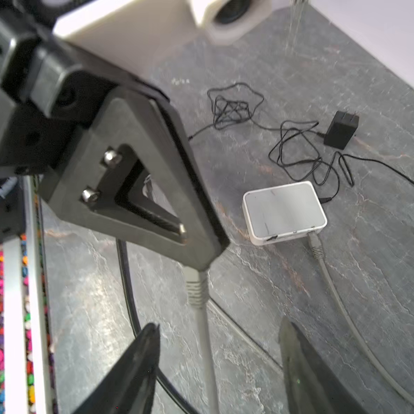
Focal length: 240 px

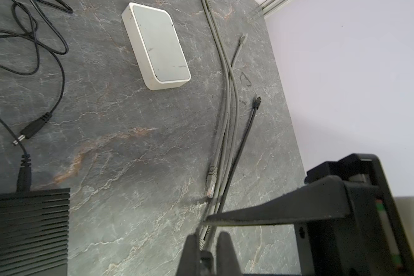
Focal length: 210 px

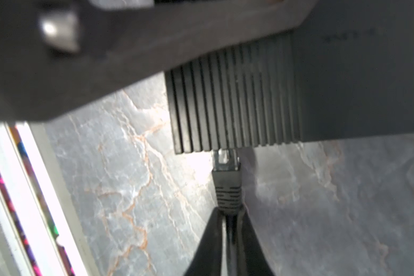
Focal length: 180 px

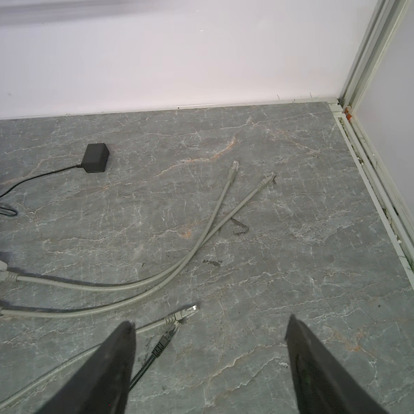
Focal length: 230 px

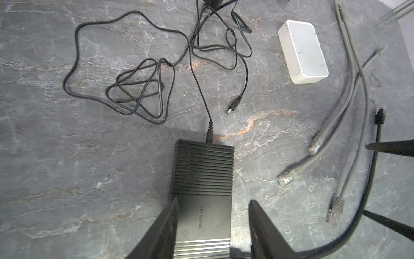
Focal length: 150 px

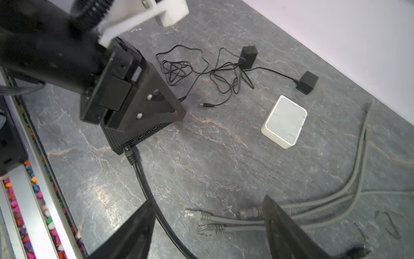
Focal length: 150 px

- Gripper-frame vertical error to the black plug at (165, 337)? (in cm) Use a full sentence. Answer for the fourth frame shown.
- The gripper's vertical error to the black plug at (165, 337), expressed in its own frame, is 18.0cm down.
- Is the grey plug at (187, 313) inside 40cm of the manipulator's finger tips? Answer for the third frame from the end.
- yes
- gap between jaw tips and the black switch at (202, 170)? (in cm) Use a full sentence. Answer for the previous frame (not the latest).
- The gap between the jaw tips and the black switch at (202, 170) is about 6.2cm.
